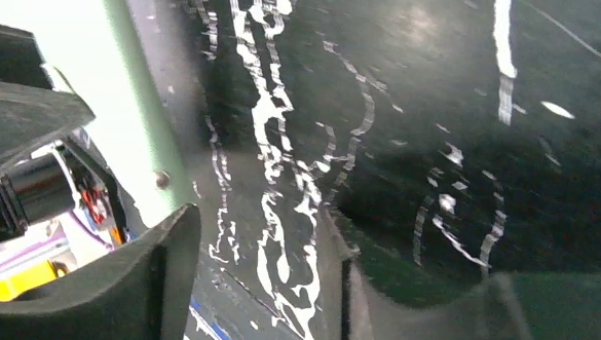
depth of the spot at pixel (267,206)
[A] 0.086 m [B] 0.041 m [C] 0.390 m [D] 0.183 m
[D] 0.183 m

For the spot at pixel (460,117) and the spot at pixel (77,111), whose distance to the camera is larger?
[A] the spot at pixel (460,117) [B] the spot at pixel (77,111)
[B] the spot at pixel (77,111)

Give the 3D distance separating the spot at pixel (267,206) and the spot at pixel (209,10).
[A] 0.038 m [B] 0.080 m [C] 0.169 m
[B] 0.080 m

Depth of the spot at pixel (224,11) from the viewer?
[A] 0.041 m [B] 0.155 m [C] 0.080 m
[B] 0.155 m

What's the range from the camera to the spot at pixel (249,46)?
[A] 0.062 m [B] 0.152 m [C] 0.097 m
[B] 0.152 m

Any idea how far the spot at pixel (77,111) is from the spot at pixel (224,11)?
[A] 0.071 m [B] 0.134 m
[A] 0.071 m

